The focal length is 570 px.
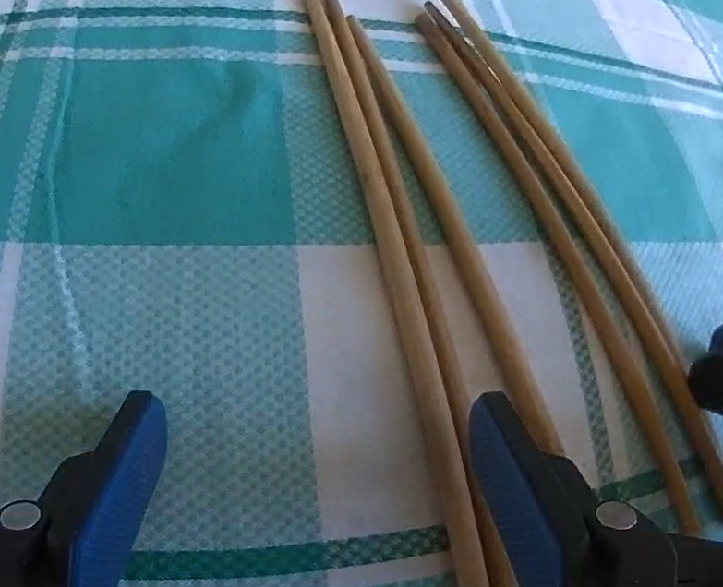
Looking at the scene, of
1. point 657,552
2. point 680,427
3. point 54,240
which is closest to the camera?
point 657,552

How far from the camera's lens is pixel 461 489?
0.424 ft

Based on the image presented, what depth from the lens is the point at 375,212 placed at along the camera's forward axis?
0.517ft

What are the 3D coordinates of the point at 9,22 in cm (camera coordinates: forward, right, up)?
(15.8, -12.4, 9.6)

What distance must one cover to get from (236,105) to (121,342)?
0.08 metres

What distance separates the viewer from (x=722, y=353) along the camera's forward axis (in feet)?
0.49

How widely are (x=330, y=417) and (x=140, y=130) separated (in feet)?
0.32

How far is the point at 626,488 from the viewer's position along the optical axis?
0.14 metres

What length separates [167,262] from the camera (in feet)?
0.45

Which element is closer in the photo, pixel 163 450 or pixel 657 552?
pixel 657 552

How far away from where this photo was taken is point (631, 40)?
0.25 m

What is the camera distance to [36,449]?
11.0cm

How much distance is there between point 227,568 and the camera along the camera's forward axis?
111 millimetres

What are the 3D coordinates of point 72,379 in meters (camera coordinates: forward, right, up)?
(0.119, -0.066, -0.021)

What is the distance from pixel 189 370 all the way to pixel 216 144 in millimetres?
68

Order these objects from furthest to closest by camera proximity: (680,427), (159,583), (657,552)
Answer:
(680,427)
(159,583)
(657,552)

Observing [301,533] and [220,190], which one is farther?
[220,190]

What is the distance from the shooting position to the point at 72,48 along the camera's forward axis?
159 mm

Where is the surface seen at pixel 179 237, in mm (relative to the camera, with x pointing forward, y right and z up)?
(142, -47, 14)

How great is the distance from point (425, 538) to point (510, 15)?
8.41 inches

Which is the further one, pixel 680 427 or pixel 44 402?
pixel 680 427

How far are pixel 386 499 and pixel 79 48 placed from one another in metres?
0.17

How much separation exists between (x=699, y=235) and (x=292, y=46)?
0.558 ft
